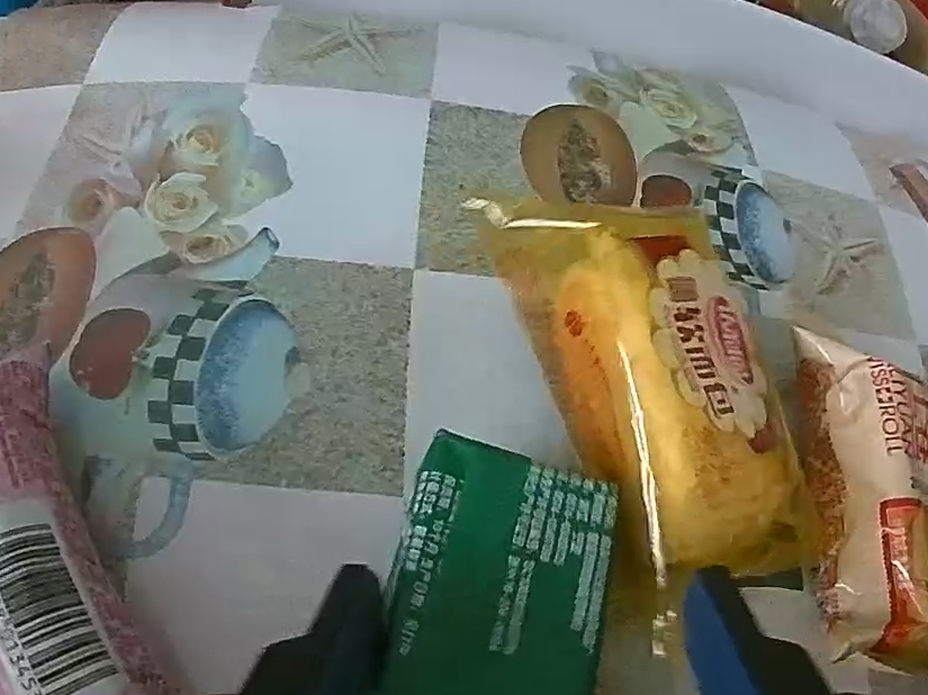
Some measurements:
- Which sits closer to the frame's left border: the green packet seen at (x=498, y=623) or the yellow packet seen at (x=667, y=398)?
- the green packet
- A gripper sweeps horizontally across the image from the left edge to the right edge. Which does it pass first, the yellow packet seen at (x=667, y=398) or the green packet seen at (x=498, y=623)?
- the green packet
